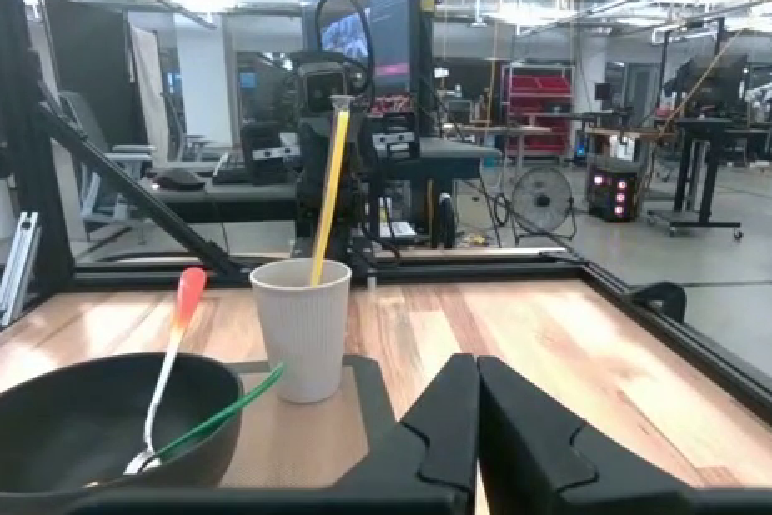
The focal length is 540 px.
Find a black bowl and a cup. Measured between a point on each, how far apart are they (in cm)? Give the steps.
Black bowl: pixel (47, 440), depth ≈ 32.7 cm
Cup: pixel (302, 312), depth ≈ 41.9 cm
Difference across the image ≈ 15.5 cm
Depth difference = 41.9 - 32.7 = 9.2 cm
Distance = √(difference across the image² + depth difference²) = √(15.5² + 9.2²) = 18.0 cm
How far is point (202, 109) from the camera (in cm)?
472.3
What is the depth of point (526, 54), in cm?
511.2
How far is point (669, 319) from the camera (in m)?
0.61
